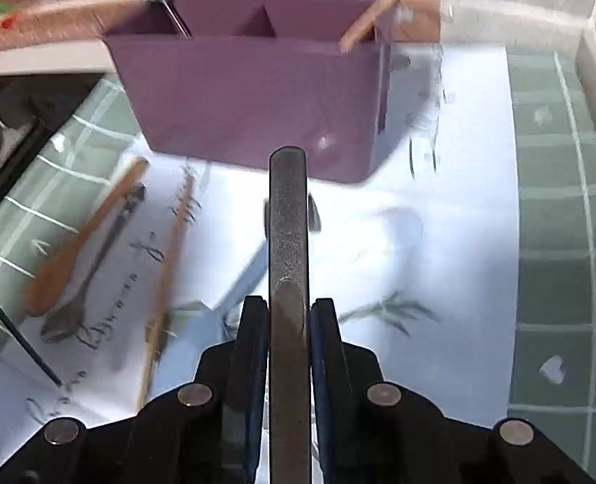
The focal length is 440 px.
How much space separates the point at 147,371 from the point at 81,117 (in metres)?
0.243

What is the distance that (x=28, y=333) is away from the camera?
247 millimetres

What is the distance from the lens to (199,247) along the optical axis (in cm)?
28.0

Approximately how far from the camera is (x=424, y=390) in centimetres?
21.4

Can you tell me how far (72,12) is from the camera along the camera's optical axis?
0.444 meters

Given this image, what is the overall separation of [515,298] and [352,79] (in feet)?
0.514

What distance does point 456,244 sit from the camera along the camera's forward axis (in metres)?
0.259

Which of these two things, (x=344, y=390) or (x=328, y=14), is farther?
(x=328, y=14)

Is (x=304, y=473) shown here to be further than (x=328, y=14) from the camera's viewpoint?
No

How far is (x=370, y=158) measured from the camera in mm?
277

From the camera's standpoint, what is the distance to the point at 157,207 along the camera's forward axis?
0.990 feet

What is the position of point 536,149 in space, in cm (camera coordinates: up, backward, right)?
(6.4, -28.1, 17.6)

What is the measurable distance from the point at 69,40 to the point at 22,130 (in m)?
0.202

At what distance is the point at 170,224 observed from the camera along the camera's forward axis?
0.293 metres

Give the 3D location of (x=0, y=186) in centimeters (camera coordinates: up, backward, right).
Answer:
(4.4, -32.8, -27.1)

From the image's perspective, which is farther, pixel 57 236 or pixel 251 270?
pixel 57 236

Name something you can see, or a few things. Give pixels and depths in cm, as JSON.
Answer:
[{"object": "purple divided caddy", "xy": [263, 100], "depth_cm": 25.1}, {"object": "pale spatula", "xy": [249, 270], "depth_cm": 26.4}, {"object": "wooden spoon", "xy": [86, 242], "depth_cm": 29.0}, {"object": "small metal spoon", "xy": [67, 317], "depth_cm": 25.6}, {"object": "green checked mat", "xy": [568, 213], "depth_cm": 24.5}]

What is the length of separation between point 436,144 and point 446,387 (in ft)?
0.583
